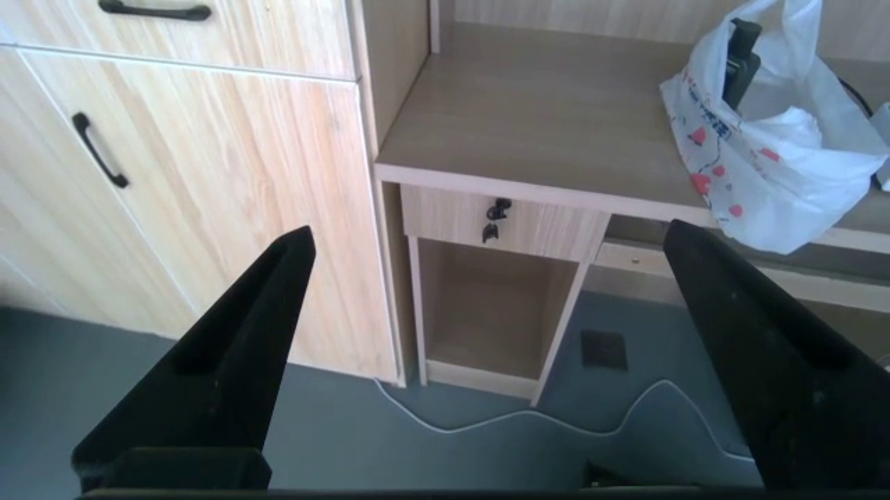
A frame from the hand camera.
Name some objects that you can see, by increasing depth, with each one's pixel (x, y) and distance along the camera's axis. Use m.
1. white plastic bag: [776, 174]; 0.469 m
2. wooden cabinet: [302, 36]; 0.470 m
3. wooden cabinet: [219, 165]; 0.618 m
4. wooden cabinet: [64, 227]; 0.787 m
5. wooden cabinet: [490, 320]; 1.035 m

